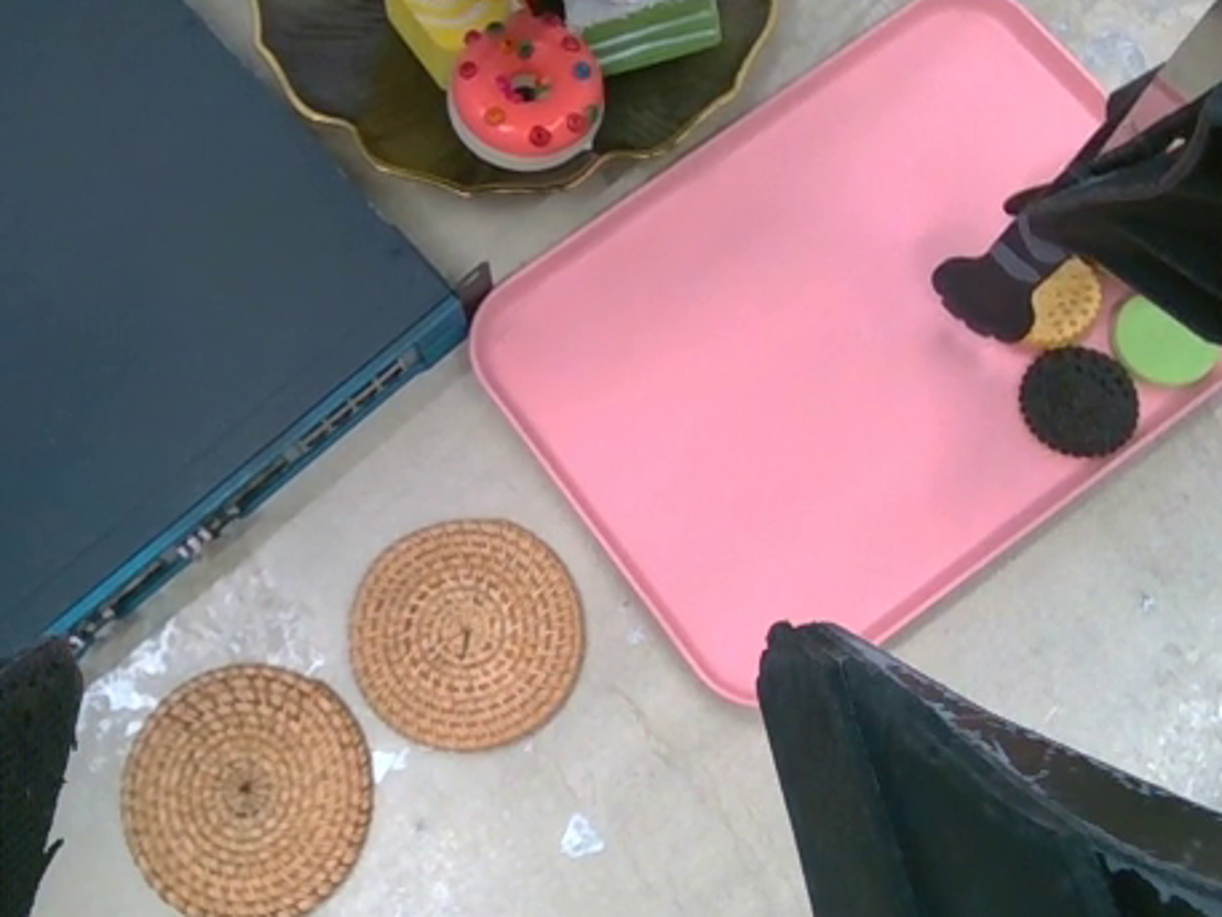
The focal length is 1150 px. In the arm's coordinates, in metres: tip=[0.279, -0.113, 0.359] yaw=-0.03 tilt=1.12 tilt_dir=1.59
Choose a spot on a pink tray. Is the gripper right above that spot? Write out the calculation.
Pink tray: pixel (752, 399)
Spot straight below the gripper: (557, 748)
Gap right in the image ≈ 0.088 m
Gap up in the image ≈ 0.147 m
Image right, in the arm's axes = (cos(yaw), sin(yaw)) = (cos(-0.03), sin(-0.03)) = (1.000, -0.030)
Image up, in the arm's axes = (-sin(yaw), cos(yaw)) = (0.030, 1.000)
Move = gap right * image right + gap up * image up = 0.088 * (1.000, -0.030) + 0.147 * (0.030, 1.000) = (0.092, 0.144) m
Goal = tip + move = (0.279, -0.113) + (0.092, 0.144) = (0.371, 0.031) m
Distance to move = sqrt(0.092^2 + 0.144^2) = 0.171 m
Lined up (within 0.02 m)? 0.171 >= 0.02, so no
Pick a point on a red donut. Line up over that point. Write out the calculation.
Red donut: pixel (525, 86)
Spot straight below the gripper: (557, 748)
Gap right in the image ≈ -0.007 m
Gap up in the image ≈ 0.275 m
Image right, in the arm's axes = (cos(yaw), sin(yaw)) = (cos(-0.03), sin(-0.03)) = (1.000, -0.030)
Image up, in the arm's axes = (-sin(yaw), cos(yaw)) = (0.030, 1.000)
Move = gap right * image right + gap up * image up = -0.007 * (1.000, -0.030) + 0.275 * (0.030, 1.000) = (0.001, 0.275) m
Goal = tip + move = (0.279, -0.113) + (0.001, 0.275) = (0.280, 0.162) m
Distance to move = sqrt(0.001^2 + 0.275^2) = 0.275 m
Lined up before the move (within 0.02 m)? 0.275 >= 0.02, so no
